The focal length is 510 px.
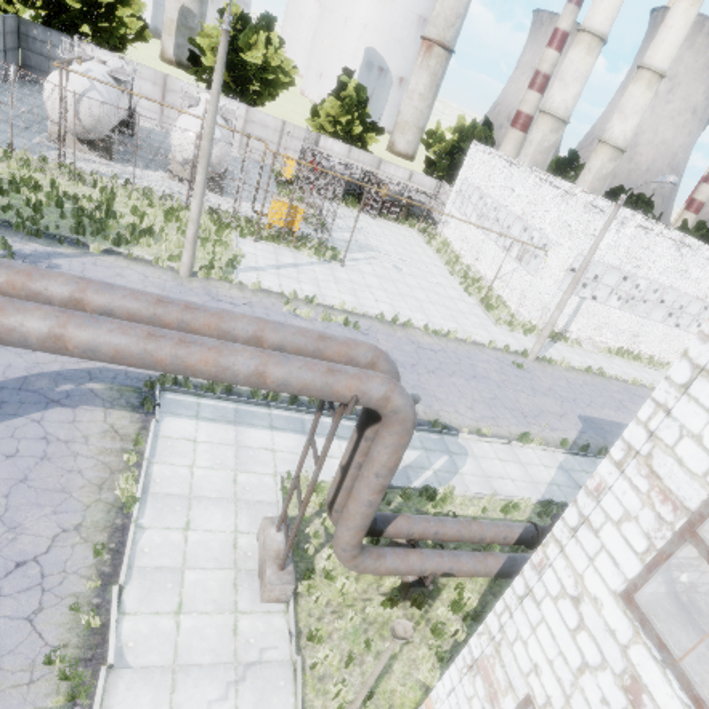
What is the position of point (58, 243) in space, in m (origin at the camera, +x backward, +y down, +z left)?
(-20.69, -3.91, 10.72)

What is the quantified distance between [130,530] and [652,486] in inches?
378

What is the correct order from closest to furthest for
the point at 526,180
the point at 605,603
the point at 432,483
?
the point at 605,603, the point at 432,483, the point at 526,180

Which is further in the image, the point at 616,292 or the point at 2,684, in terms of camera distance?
the point at 616,292

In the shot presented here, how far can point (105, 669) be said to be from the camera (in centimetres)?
796

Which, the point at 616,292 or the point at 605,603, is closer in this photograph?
the point at 605,603

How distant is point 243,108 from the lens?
44.5m

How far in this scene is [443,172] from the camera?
52811 mm

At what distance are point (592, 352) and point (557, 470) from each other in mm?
17282

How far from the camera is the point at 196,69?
45.6 meters

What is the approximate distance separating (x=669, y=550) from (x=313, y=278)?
23.6 m

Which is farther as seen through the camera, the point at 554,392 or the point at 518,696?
the point at 554,392

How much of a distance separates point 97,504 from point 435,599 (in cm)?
759

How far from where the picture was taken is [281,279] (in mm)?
25144

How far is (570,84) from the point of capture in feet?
146

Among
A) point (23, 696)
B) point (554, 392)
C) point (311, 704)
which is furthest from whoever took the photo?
point (554, 392)

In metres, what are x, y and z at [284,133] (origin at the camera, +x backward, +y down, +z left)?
(-45.71, -17.87, 5.42)

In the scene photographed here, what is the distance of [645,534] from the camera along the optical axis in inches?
180

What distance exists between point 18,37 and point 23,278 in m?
42.8

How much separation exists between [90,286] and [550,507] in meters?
13.7

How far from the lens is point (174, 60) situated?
82.0 metres

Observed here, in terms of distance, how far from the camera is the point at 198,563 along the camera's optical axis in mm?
10290

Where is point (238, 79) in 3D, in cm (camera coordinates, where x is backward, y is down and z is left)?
(-4519, -2163, 894)
